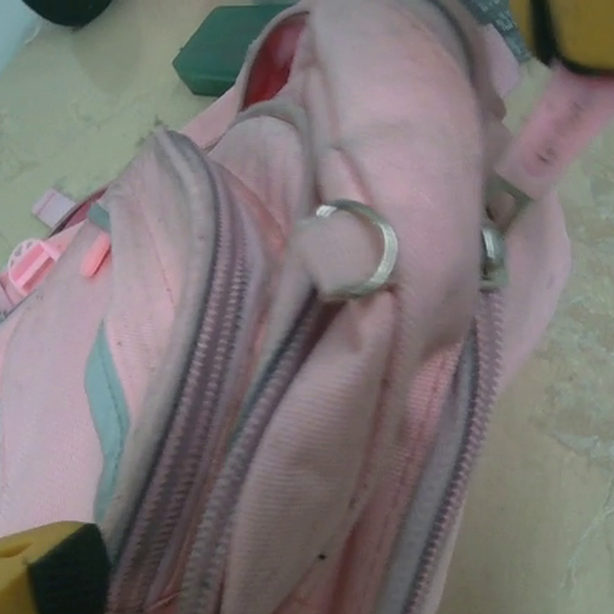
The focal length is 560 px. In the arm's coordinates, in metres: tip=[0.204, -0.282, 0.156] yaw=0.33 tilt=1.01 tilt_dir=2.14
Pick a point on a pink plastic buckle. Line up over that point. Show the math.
Pink plastic buckle: pixel (31, 258)
Going straight down, the gripper lands at: (360, 538)
Error right in the picture ~ -0.214 m
Error up in the picture ~ 0.163 m
Picture right, in the arm's axes = (cos(yaw), sin(yaw)) = (cos(0.33), sin(0.33)) = (0.946, 0.324)
Picture up, in the arm's axes = (-sin(yaw), cos(yaw)) = (-0.324, 0.946)
Move = error right * picture right + error up * picture up = -0.214 * (0.946, 0.324) + 0.163 * (-0.324, 0.946) = (-0.255, 0.085) m
Target = tip + move = (0.204, -0.282) + (-0.255, 0.085) = (-0.051, -0.197) m
Distance to move = sqrt((-0.255)**2 + 0.085**2) = 0.269 m
Lined up before the move (within 0.02 m)? 0.269 >= 0.02, so no
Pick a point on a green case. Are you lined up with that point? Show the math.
Green case: pixel (209, 63)
Going straight down, the gripper lands at: (360, 538)
Error right in the picture ~ -0.158 m
Error up in the picture ~ 0.355 m
Picture right, in the arm's axes = (cos(yaw), sin(yaw)) = (cos(0.33), sin(0.33)) = (0.946, 0.324)
Picture up, in the arm's axes = (-sin(yaw), cos(yaw)) = (-0.324, 0.946)
Move = error right * picture right + error up * picture up = -0.158 * (0.946, 0.324) + 0.355 * (-0.324, 0.946) = (-0.264, 0.285) m
Target = tip + move = (0.204, -0.282) + (-0.264, 0.285) = (-0.060, 0.003) m
Distance to move = sqrt((-0.264)**2 + 0.285**2) = 0.388 m
Lined up (within 0.02 m)? 0.388 >= 0.02, so no
